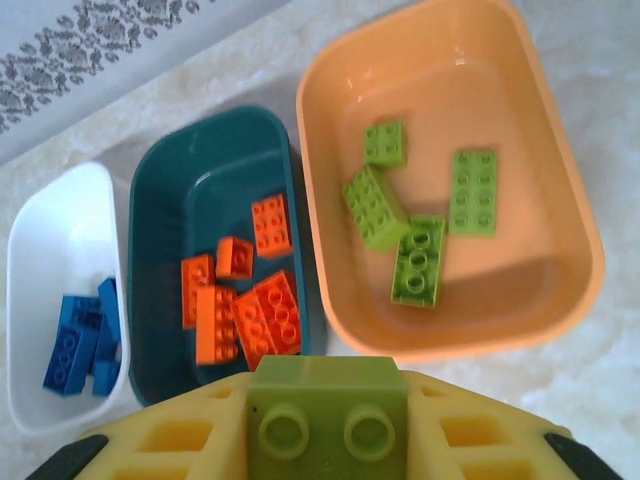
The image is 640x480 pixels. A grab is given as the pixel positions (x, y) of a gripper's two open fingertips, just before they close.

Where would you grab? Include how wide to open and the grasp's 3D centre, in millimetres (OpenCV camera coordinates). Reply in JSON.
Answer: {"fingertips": [[215, 262], [261, 275]], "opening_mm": 54, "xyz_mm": [-76, 22, 361]}

